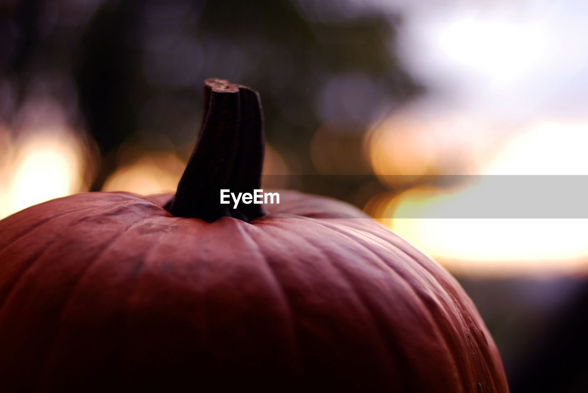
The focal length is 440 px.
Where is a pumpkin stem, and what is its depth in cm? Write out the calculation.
Location: (224, 156)
Edges: (207, 220), (240, 85)
Span in the image = sqrt((240 - 207)^2 + (220 - 85)^2) = 139 px
Actual span: about 6.5 cm
Depth = focal length * actual span / span in the image = 440 * 6.5 / 139 = 20.6 cm
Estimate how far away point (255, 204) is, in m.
0.220
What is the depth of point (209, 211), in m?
0.204
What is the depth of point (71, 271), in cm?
15.5
